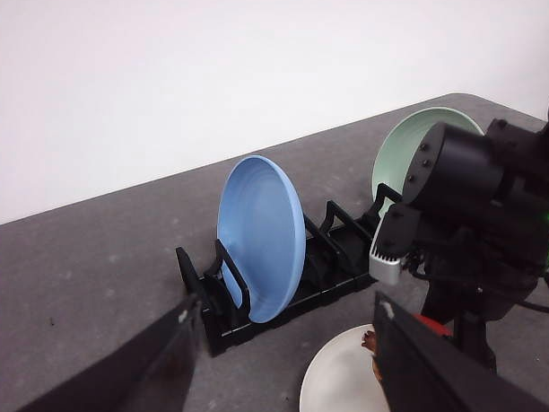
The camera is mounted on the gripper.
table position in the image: (86, 289)
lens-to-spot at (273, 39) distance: 775 mm
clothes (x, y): Can't see any clothes
